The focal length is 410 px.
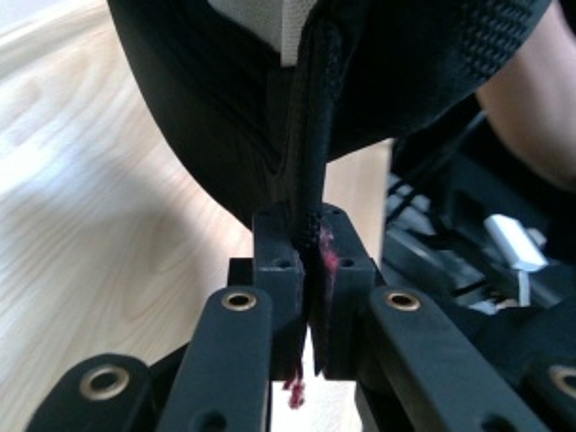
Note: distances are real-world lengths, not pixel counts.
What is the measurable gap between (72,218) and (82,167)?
3.7 cm

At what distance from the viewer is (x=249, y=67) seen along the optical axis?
0.107 meters

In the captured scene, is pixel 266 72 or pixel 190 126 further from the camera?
pixel 190 126

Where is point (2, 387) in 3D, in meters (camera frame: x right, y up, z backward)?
(-0.113, -0.068, -0.153)

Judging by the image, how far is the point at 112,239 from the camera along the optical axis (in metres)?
0.215

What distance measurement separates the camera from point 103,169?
0.776 ft

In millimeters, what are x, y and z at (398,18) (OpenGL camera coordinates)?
(19, 35, -74)

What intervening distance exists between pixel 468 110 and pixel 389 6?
944 millimetres

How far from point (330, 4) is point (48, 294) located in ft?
0.581

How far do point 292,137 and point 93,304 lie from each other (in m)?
0.154

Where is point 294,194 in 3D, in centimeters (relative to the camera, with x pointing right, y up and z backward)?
(0.1, 0.5, -8.9)

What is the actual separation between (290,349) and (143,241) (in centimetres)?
16.3

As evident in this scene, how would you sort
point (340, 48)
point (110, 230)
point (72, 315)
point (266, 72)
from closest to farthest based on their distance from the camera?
point (340, 48), point (266, 72), point (72, 315), point (110, 230)

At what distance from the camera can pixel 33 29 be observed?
27.1 centimetres

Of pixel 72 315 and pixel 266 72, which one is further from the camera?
pixel 72 315

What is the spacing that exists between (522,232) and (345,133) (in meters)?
0.937

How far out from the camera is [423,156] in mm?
1021

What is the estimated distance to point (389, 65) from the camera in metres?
0.080

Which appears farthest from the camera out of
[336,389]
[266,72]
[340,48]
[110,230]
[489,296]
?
[489,296]

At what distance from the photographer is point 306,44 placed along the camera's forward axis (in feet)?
0.248

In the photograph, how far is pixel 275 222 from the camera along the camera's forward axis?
0.101 metres

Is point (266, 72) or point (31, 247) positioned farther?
point (31, 247)

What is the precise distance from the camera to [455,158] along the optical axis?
3.364ft
